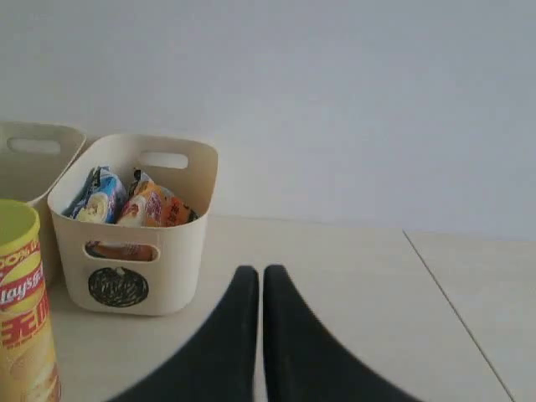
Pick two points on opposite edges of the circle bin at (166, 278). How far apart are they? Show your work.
Real span: about 15.8 cm
Opposite edges: (53, 216), (204, 231)
Span in pixels = sqrt((204 - 53)^2 + (231 - 216)^2) = 152 px
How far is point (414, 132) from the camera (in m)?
0.67
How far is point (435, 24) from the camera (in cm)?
59.0
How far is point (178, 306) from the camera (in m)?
0.51
